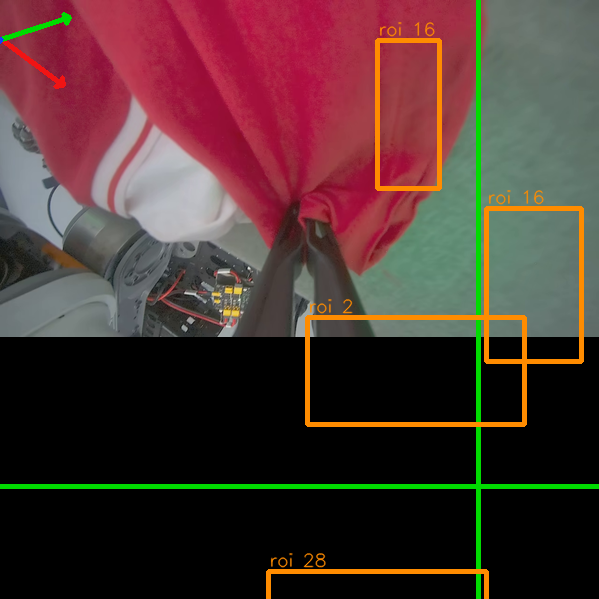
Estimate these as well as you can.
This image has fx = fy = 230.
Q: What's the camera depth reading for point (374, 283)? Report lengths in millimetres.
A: approximately 122 mm
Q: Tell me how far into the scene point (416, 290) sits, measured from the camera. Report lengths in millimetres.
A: approximately 115 mm
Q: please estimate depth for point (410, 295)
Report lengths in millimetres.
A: approximately 117 mm
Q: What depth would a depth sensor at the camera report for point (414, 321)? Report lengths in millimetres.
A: approximately 124 mm
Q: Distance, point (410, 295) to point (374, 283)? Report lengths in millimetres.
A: approximately 18 mm
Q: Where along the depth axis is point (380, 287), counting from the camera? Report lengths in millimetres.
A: approximately 122 mm
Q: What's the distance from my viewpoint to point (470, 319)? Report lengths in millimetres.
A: approximately 111 mm
